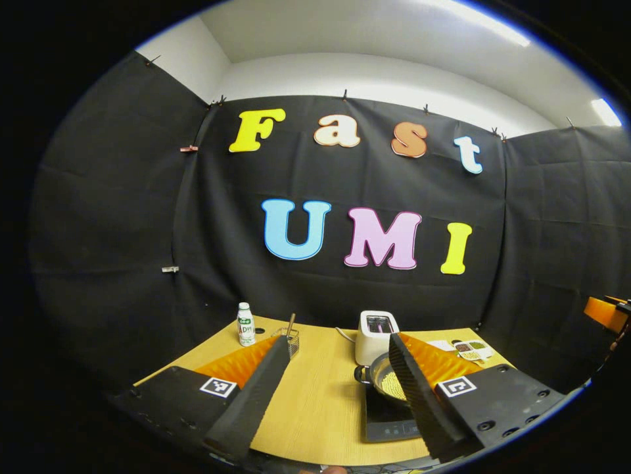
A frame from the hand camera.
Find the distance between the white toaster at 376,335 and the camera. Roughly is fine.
55 centimeters
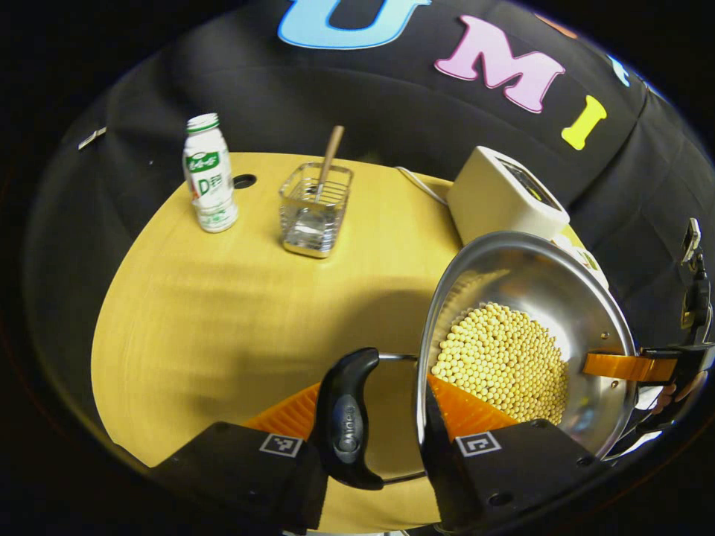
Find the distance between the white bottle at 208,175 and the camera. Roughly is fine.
24 centimeters
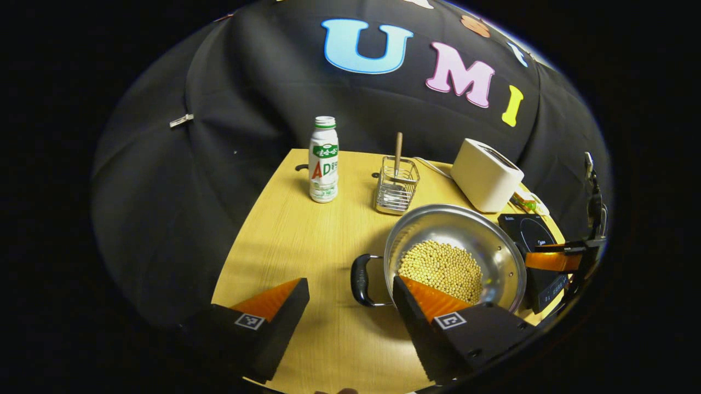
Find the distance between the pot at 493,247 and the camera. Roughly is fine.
25 centimeters
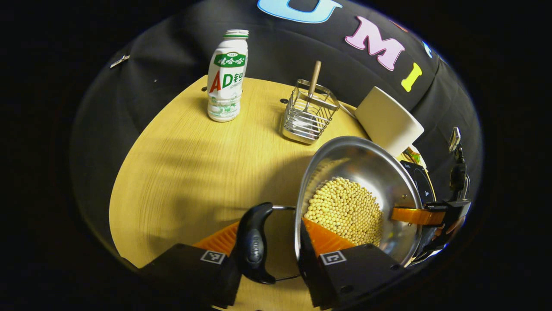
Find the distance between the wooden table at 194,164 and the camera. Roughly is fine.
17 centimeters
